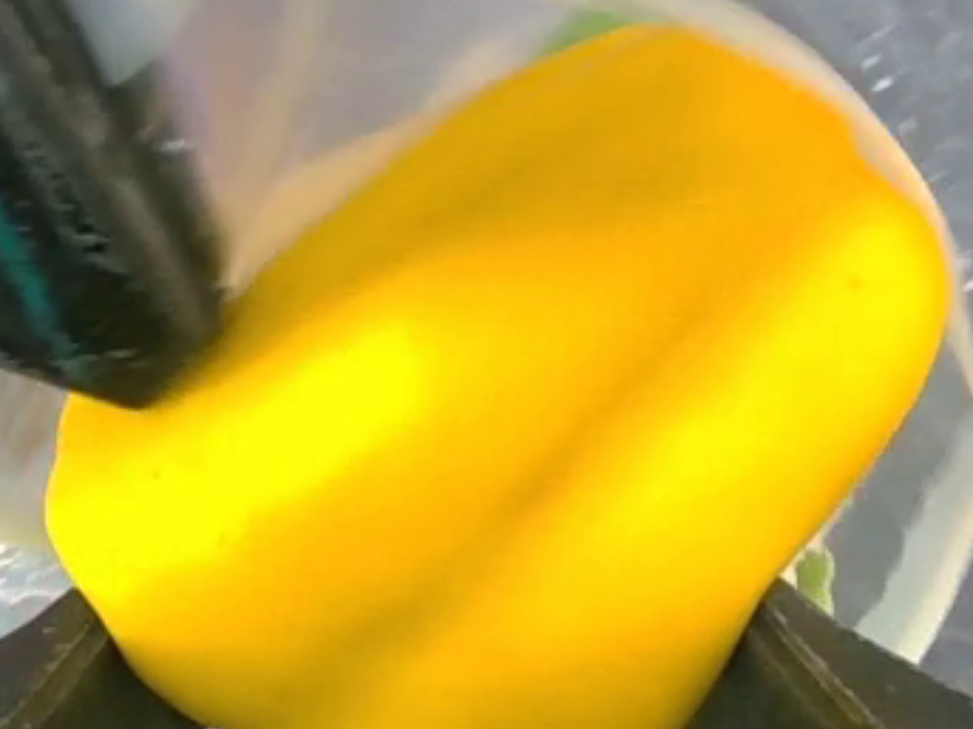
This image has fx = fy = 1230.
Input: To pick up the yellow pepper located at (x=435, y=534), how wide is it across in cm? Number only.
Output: 5.4
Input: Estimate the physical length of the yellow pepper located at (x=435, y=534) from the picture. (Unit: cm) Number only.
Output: 8.0
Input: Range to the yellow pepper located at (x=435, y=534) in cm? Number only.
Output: 10.1
